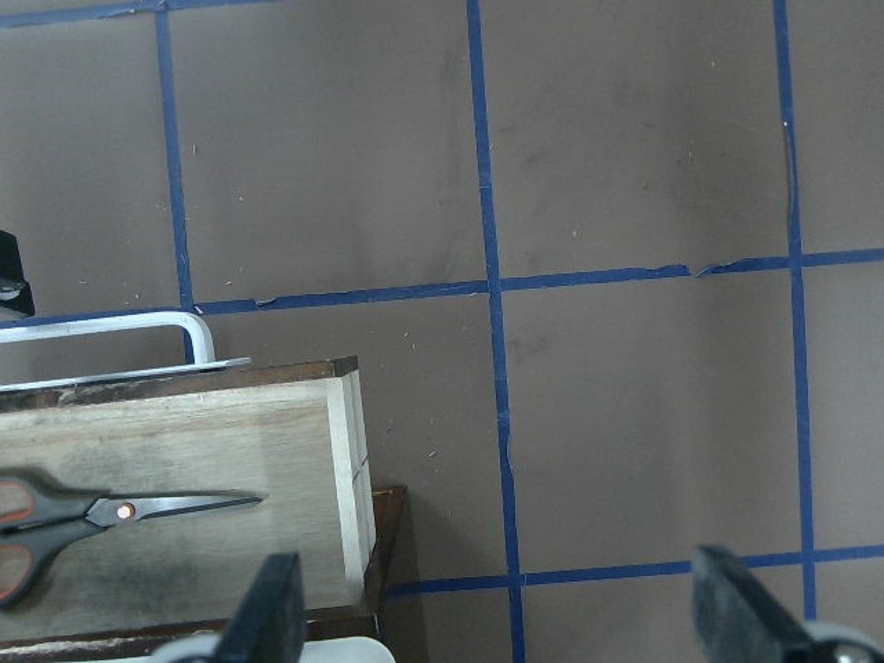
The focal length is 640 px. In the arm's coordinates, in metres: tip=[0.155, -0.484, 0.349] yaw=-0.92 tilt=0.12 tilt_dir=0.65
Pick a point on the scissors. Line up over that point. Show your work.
Scissors: at (44, 517)
Spot straight below the gripper: (464, 410)
Error right in the picture ≈ -0.234 m
Error up in the picture ≈ -0.035 m
Picture right, in the arm's axes = (cos(yaw), sin(yaw)) = (cos(-0.92), sin(-0.92)) = (0.606, -0.796)
Picture up, in the arm's axes = (-sin(yaw), cos(yaw)) = (0.796, 0.606)
Move = error right × picture right + error up × picture up = -0.234 × (0.606, -0.796) + (-0.035) × (0.796, 0.606) = (-0.170, 0.165) m
Goal = tip + move = (0.155, -0.484) + (-0.170, 0.165) = (-0.015, -0.319) m
Distance to move = √((-0.170)² + 0.165²) = 0.237 m
Lined up before the move (within 0.02 m)? 0.237 ≥ 0.02, so no
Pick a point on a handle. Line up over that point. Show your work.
Handle: at (160, 318)
Spot straight below the gripper: (464, 410)
Error right in the picture ≈ -0.236 m
Error up in the picture ≈ 0.079 m
Picture right, in the arm's axes = (cos(yaw), sin(yaw)) = (cos(-0.92), sin(-0.92)) = (0.606, -0.796)
Picture up, in the arm's axes = (-sin(yaw), cos(yaw)) = (0.796, 0.606)
Move = error right × picture right + error up × picture up = -0.236 × (0.606, -0.796) + 0.079 × (0.796, 0.606) = (-0.080, 0.236) m
Goal = tip + move = (0.155, -0.484) + (-0.080, 0.236) = (0.075, -0.248) m
Distance to move = √((-0.080)² + 0.236²) = 0.249 m
Lined up before the move (within 0.02 m)? 0.249 ≥ 0.02, so no
